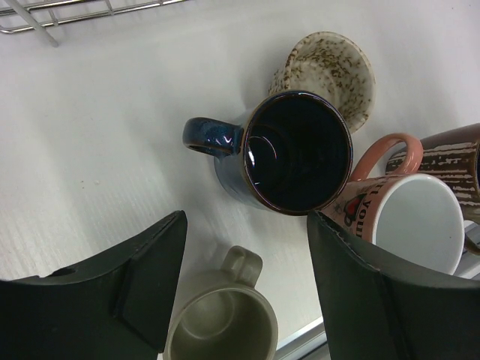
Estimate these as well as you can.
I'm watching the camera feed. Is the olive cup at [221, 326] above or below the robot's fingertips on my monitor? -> Below.
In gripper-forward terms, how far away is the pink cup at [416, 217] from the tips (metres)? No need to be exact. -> Approximately 0.02 meters.
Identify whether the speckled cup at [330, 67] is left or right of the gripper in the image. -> Right.
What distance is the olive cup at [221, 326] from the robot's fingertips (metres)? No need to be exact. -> Approximately 0.10 meters.
